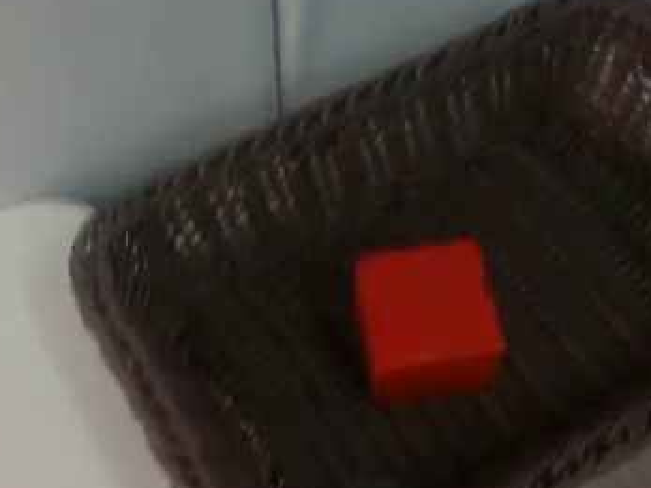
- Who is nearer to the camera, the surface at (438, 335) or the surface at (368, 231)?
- Pretty sure it's the surface at (438, 335).
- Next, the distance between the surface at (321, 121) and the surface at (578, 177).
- Looks like 131 mm.
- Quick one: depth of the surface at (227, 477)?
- About 424 mm from the camera.
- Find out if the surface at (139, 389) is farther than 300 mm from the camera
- Yes
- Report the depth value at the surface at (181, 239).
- About 480 mm.
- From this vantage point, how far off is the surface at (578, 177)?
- Approximately 532 mm.
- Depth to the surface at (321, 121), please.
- Around 482 mm.
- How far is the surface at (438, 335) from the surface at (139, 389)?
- About 113 mm.
